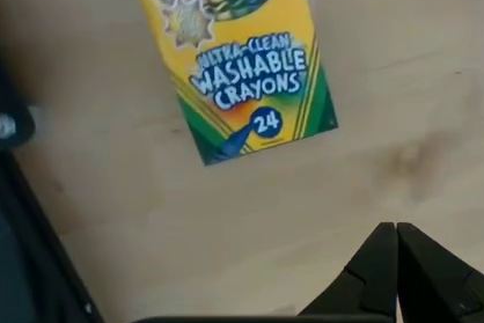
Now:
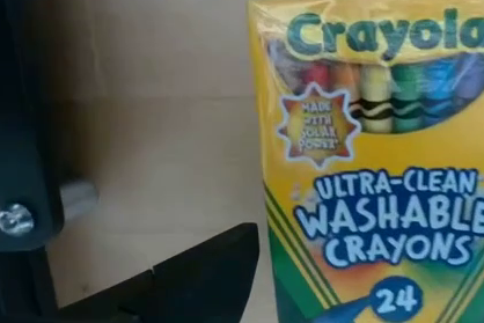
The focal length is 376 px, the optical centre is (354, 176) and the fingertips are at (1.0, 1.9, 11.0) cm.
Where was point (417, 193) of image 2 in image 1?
[258, 53]
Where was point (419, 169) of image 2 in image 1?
[255, 38]
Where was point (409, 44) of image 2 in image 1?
out of view
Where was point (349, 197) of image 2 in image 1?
[219, 63]
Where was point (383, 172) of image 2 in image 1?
[235, 43]
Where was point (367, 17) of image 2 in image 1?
out of view
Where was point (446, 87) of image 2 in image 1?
out of view
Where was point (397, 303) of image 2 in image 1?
[268, 124]
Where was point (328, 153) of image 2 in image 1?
[199, 38]
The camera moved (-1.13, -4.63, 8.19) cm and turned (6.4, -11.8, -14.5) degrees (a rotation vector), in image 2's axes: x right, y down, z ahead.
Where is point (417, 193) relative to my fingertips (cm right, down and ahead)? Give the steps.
In image 1: (258, 53)
Lens distortion: small
Corrected for the turn = (258, 53) rotated by (-6.4, 11.8, 14.5) degrees = (365, 91)
Shift in y = 91 - 193 = -102 px
Pixels from centre = 91 - 176 = -85 px
Depth = (focal length * move down - pixels from centre * move ahead) / shift = (376 * (-4.63) - (-85) * 8.19) / (-102) = (-1740.88 - (-696.15)) / (-102) = -1044.73 / (-102) = 10.2 cm
Right of the camera = (x - centre x) * depth / focal length = (417 - 354) * 10.2 / 376 = 1.7 cm
Down from the camera = (y - centre y) * depth / focal length = (193 - 176) * 10.2 / 376 = 0.5 cm
Offset = (right, down, depth) - fingertips = (1.7, 0.5, 10.2) - (1.0, 1.9, 11.0) = (0.7, -1.4, -0.8) cm
Would closing now pinch that exact spot? maybe
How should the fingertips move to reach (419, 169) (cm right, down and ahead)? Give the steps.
In image 1: (255, 38)
Lens distortion: small
Corrected for the turn = (255, 38) rotated by (-6.4, 11.8, 14.5) degrees = (366, 77)
Shift in y = 77 - 169 = -92 px
Pixels from centre = 77 - 176 = -99 px
Depth = (focal length * move down - pixels from centre * move ahead) / shift = (376 * (-4.63) - (-99) * 8.19) / (-92) = (-1740.88 - (-810.81)) / (-92) = -930.07 / (-92) = 10.1 cm
Right of the camera = (x - centre x) * depth / focal length = (419 - 354) * 10.1 / 376 = 1.7 cm
Down from the camera = (y - centre y) * depth / focal length = (169 - 176) * 10.1 / 376 = -0.2 cm
Offset = (right, down, depth) - fingertips = (1.7, -0.2, 10.1) - (1.0, 1.9, 11.0) = (0.7, -2.1, -0.9) cm
Would closing now pinch that exact spot? no
